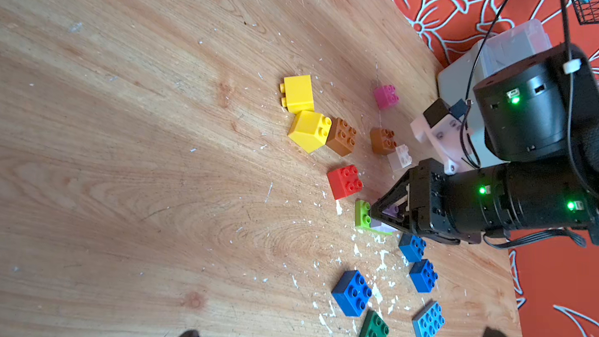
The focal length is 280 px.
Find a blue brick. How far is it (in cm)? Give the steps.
Location: (352, 291)
Edges: (342, 276), (363, 310)
Apparent size = √((363 - 342)² + (310 - 276)²) = 40 px
Physical size ≈ 4.2 cm
Depth = focal length × physical size / apparent size = 280 × 4.2 / 40 = 29.4 cm
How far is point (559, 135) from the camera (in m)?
0.203
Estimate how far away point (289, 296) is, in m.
0.261
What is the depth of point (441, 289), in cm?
45.7
